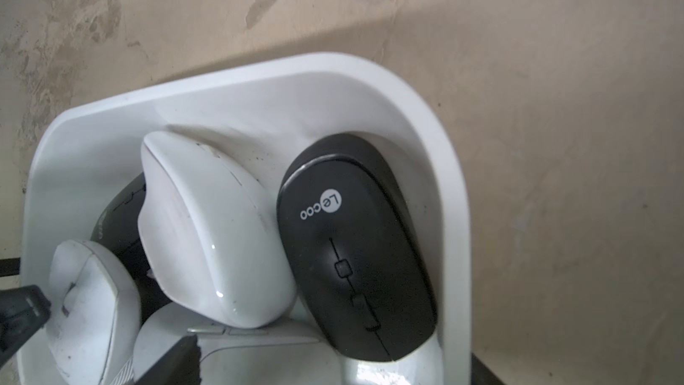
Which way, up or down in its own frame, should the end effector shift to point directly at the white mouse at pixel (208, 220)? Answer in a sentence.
For pointing at the white mouse at pixel (208, 220), the required vertical shift in the tool frame is up.

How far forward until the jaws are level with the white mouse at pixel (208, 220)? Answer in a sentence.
For the fingertips to be even with the white mouse at pixel (208, 220), the arm must advance 4.1 cm.

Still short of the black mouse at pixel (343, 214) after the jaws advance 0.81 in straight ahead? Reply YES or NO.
YES.

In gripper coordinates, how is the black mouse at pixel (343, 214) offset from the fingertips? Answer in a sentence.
The fingertips will meet the black mouse at pixel (343, 214) after a gripper-frame move of 0.9 cm right, 3.0 cm up and 3.6 cm forward.

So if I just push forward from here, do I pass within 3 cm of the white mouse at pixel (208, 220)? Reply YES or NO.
NO.

